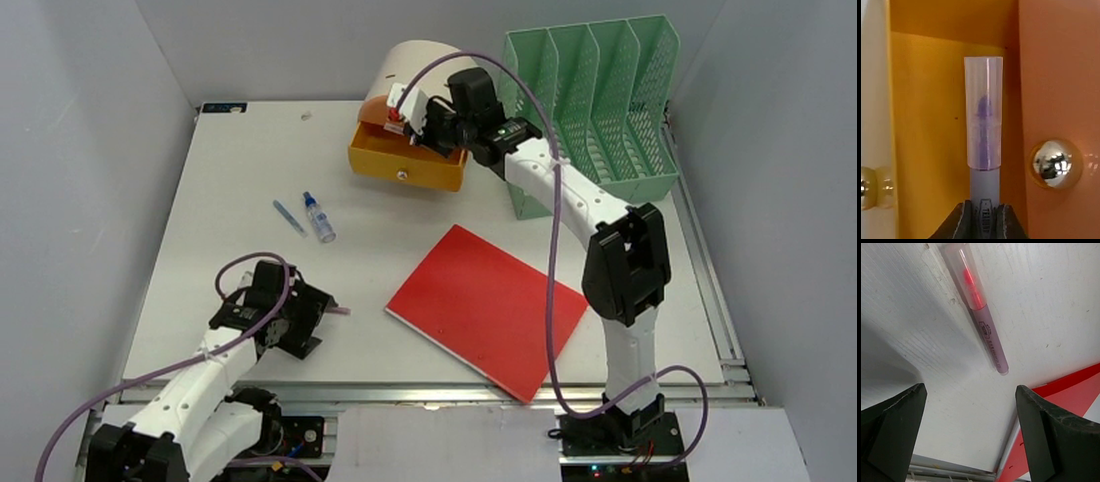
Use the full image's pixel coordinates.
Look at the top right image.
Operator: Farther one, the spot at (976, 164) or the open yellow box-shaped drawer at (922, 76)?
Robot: the open yellow box-shaped drawer at (922, 76)
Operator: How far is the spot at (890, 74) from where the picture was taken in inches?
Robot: 6.9 inches
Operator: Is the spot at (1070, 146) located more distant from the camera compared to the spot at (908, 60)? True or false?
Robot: false
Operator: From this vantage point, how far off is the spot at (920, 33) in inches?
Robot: 10.0 inches
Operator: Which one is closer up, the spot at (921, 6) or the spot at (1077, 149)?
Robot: the spot at (1077, 149)
